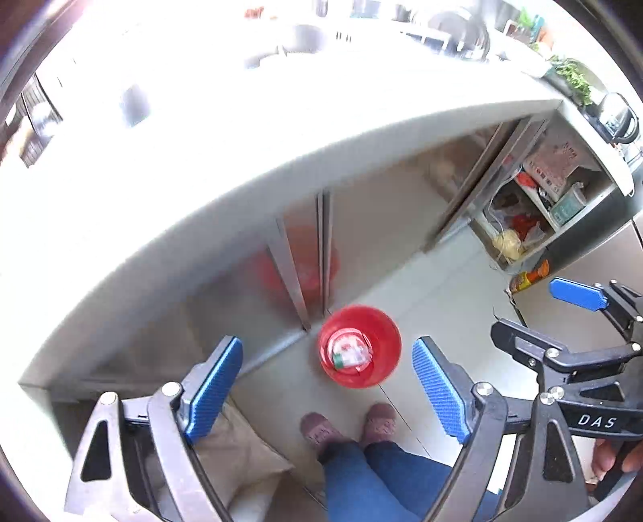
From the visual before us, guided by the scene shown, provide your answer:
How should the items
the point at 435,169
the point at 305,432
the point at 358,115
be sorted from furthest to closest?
the point at 305,432 → the point at 435,169 → the point at 358,115

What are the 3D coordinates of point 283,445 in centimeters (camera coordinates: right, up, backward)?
(-14.0, -58.9, -66.3)

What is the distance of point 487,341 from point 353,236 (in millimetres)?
838

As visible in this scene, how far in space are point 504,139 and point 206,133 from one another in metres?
0.533

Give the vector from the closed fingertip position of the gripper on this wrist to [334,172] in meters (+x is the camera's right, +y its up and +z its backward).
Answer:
(0.006, 0.095, -0.013)

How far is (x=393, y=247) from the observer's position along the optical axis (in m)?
0.566

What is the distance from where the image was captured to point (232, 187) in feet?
0.351

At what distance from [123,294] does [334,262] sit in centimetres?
30.8

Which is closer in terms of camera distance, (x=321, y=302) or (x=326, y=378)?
(x=321, y=302)

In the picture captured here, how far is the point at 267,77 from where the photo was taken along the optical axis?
0.477 feet

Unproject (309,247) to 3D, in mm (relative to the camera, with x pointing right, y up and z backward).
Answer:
(-18, 26, -269)

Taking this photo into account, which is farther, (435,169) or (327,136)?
(435,169)

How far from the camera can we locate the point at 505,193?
799 millimetres

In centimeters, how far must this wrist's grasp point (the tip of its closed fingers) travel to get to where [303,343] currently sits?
70.1

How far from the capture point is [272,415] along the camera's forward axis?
2.303ft

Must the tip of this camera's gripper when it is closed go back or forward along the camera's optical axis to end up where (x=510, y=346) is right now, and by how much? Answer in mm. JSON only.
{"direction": "back", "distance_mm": 33}

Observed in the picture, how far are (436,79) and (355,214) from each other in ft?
0.575

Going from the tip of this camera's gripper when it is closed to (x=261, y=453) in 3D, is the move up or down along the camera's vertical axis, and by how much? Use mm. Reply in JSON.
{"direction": "down", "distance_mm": 491}

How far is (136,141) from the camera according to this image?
0.121 m

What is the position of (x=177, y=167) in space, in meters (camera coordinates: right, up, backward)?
(-0.082, 0.057, -0.109)

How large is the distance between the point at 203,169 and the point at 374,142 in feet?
0.336

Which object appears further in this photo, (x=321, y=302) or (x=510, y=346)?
(x=321, y=302)

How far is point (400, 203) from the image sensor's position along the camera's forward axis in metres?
0.333

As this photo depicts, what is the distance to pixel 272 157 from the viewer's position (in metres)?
0.110

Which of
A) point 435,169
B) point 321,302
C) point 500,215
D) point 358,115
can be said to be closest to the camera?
point 358,115

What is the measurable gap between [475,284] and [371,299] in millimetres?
464

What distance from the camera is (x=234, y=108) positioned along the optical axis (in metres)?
0.129
